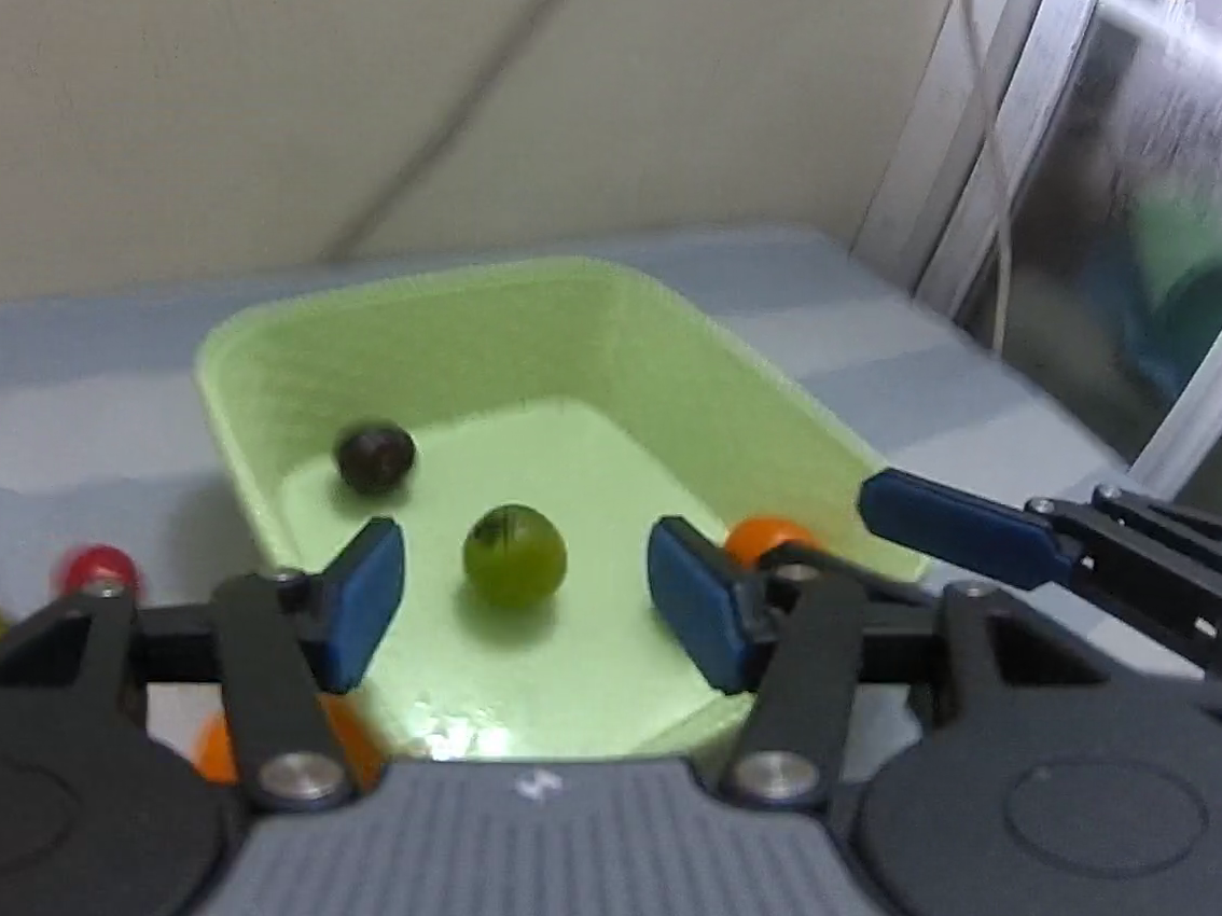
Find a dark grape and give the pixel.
(375, 456)

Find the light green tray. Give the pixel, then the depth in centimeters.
(411, 319), 26.3 centimetres

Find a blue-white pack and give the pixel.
not in this picture

